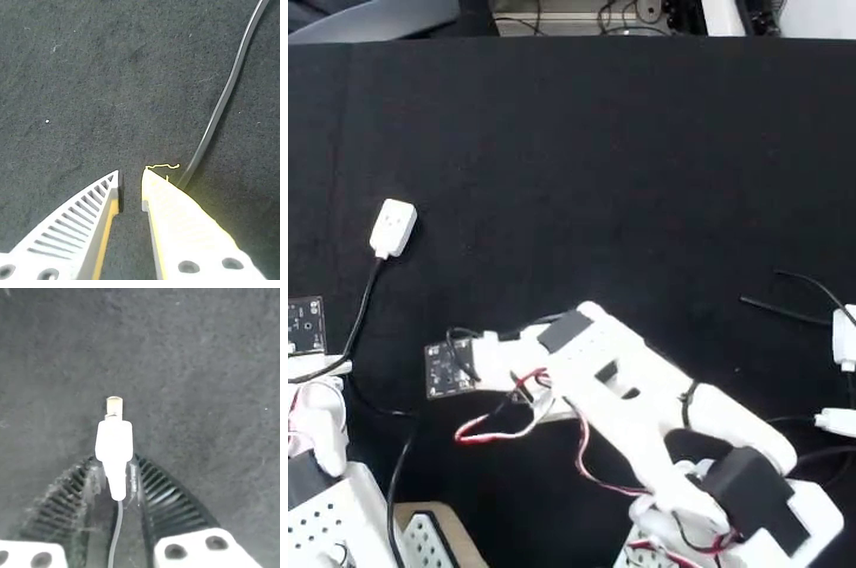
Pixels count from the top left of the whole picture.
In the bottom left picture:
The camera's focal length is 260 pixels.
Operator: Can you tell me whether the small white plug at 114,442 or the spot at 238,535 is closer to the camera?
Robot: the small white plug at 114,442
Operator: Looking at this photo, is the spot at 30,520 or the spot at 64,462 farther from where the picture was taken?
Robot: the spot at 64,462
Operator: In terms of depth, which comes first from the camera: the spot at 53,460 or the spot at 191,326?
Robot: the spot at 191,326
